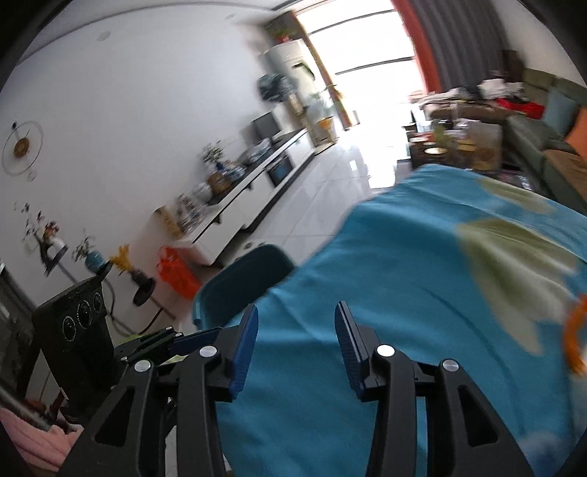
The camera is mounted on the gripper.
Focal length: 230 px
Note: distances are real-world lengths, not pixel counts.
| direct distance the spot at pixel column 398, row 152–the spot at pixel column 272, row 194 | 140 centimetres. |
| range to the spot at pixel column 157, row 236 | 154 centimetres. |
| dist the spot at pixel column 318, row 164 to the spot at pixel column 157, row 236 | 194 centimetres. |
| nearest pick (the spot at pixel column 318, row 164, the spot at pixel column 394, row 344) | The spot at pixel column 394, row 344. |
